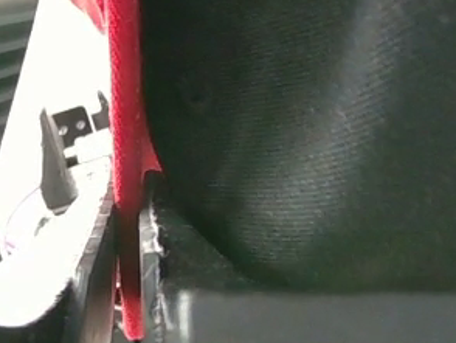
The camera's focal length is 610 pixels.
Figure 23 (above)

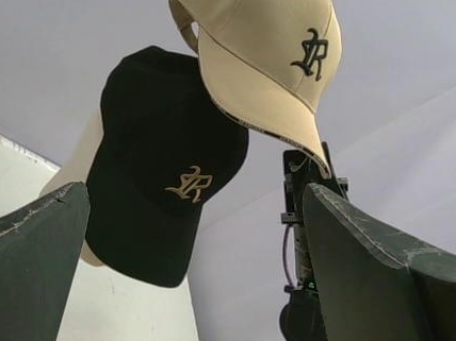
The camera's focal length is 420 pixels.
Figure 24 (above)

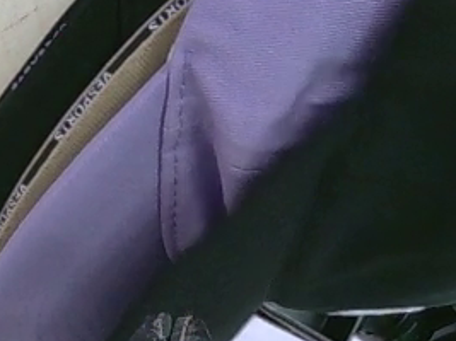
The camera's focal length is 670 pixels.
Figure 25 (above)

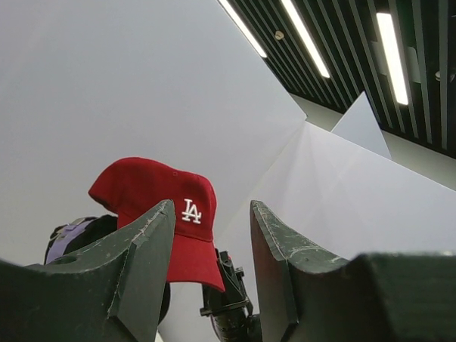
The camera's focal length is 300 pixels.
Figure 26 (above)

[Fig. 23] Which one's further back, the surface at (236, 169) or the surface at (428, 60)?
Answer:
the surface at (236, 169)
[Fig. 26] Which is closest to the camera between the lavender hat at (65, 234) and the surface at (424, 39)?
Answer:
the lavender hat at (65, 234)
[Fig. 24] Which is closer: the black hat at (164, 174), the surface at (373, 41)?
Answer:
the black hat at (164, 174)
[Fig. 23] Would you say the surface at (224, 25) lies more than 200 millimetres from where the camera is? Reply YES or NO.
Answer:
NO
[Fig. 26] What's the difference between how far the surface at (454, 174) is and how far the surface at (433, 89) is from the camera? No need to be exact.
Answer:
625 millimetres
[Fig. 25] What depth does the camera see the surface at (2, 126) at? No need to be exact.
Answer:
172 millimetres
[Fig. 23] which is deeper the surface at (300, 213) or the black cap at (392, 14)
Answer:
the surface at (300, 213)
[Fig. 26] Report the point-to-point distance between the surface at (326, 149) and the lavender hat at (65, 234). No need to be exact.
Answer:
822 millimetres
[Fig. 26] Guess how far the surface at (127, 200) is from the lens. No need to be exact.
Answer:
415 millimetres
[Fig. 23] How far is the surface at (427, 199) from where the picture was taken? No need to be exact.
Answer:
98 millimetres
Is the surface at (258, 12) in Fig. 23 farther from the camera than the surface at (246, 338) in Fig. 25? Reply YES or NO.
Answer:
NO
